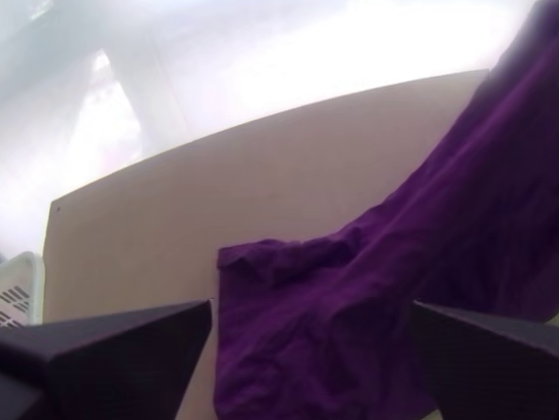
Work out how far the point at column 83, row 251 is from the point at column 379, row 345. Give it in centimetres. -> 38.2
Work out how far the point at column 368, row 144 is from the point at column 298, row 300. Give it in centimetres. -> 23.6
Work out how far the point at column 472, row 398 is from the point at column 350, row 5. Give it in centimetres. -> 60.1
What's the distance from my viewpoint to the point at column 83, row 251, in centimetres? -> 40.2
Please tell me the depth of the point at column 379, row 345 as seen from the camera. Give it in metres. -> 0.247
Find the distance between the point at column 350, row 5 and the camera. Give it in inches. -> 19.8
